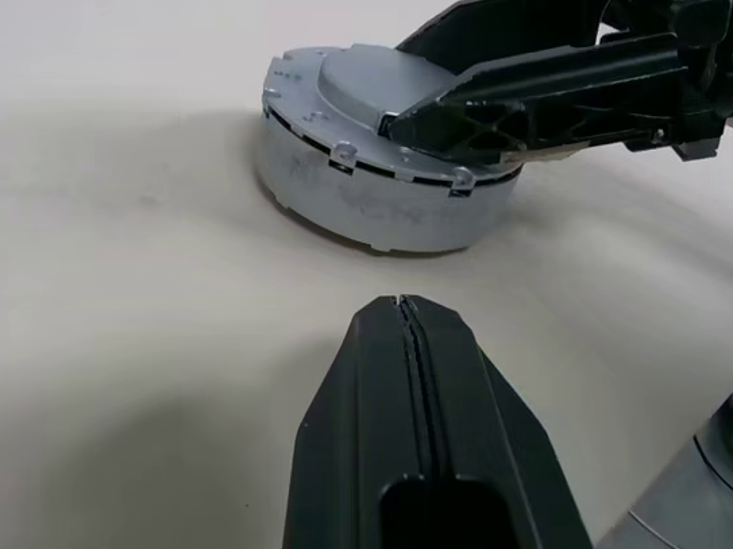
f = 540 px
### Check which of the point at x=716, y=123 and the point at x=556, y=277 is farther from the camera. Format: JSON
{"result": "point at x=556, y=277"}

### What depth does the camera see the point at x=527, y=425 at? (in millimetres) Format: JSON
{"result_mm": 66}

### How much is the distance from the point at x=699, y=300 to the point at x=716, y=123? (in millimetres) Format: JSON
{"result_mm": 83}

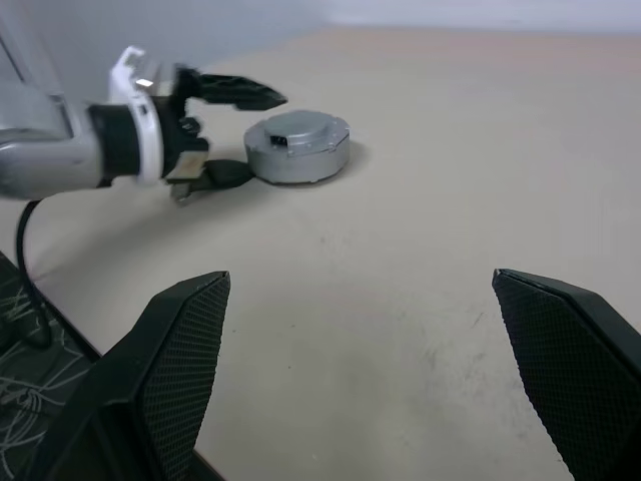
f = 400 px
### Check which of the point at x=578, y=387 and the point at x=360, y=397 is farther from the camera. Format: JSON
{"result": "point at x=360, y=397"}

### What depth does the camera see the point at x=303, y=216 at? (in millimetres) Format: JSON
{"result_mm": 290}

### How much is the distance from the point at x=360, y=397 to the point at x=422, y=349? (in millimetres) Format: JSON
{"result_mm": 39}

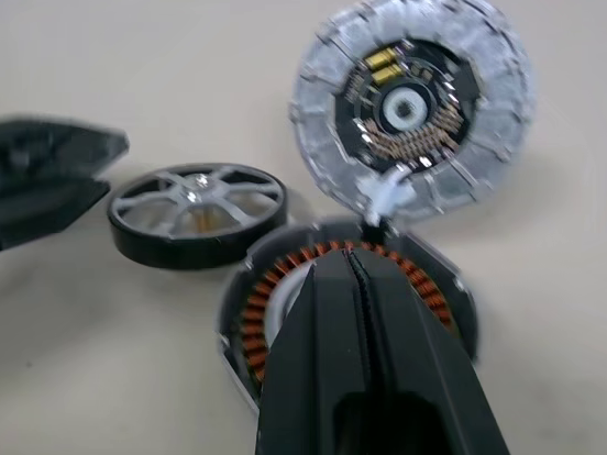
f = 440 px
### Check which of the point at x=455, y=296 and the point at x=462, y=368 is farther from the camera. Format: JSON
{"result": "point at x=455, y=296"}

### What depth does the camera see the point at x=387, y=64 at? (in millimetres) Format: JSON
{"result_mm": 169}

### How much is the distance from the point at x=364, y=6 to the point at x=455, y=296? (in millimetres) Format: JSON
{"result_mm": 113}

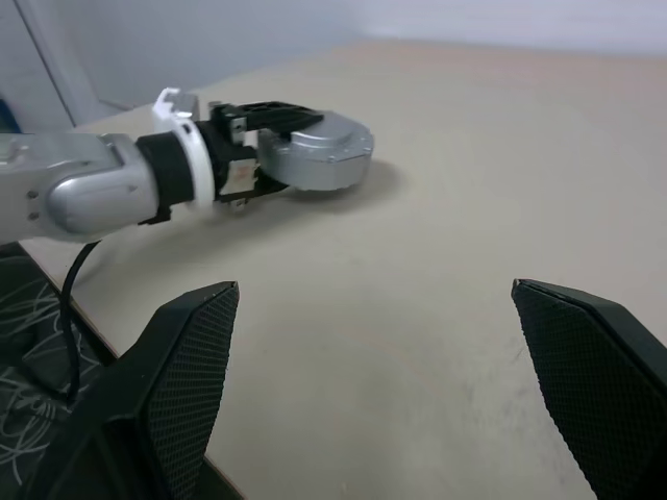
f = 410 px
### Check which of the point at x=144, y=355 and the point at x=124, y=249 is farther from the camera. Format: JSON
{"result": "point at x=124, y=249"}

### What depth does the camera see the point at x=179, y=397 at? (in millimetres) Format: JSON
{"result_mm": 66}

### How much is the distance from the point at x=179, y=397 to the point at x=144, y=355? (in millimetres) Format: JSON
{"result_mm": 9}

